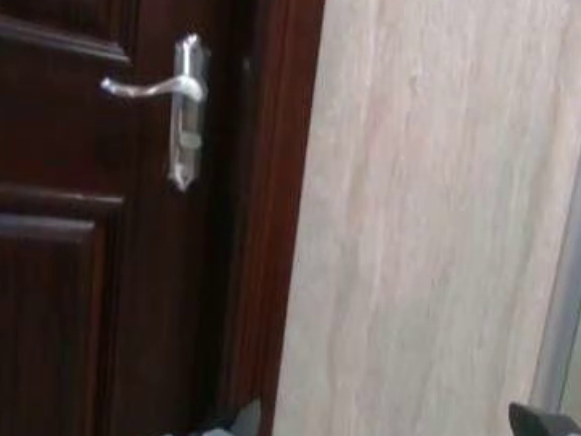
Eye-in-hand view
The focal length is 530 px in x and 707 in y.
(1) how far away is the spot at pixel 102,242 from the spot at pixel 369,304
Answer in inches. Answer in JSON.
Solution: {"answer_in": 14.1}
(2) What's the z-distance of the spot at pixel 383,306 from the camera in inches? Answer in JSON.
Solution: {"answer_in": 29.1}
(3) Is it the door handle @ 187,90 or the spot at pixel 472,357 that's closer to the camera? Answer in JSON.
Solution: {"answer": "door handle @ 187,90"}
(4) Depth of the spot at pixel 79,404 from the viewer in inches? Answer in JSON.
Solution: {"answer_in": 29.1}
(5) is the camera less than 70 inches away from the spot at pixel 197,378
Answer in JSON.
Solution: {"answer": true}
(6) What is the distance between the door handle @ 187,90 and the spot at pixel 197,378, measured point to point in inches? Answer in JSON.
Solution: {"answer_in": 11.9}
(7) Can you tell how far the spot at pixel 451,123 is from the camera in inches? Answer in JSON.
Solution: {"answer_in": 28.6}
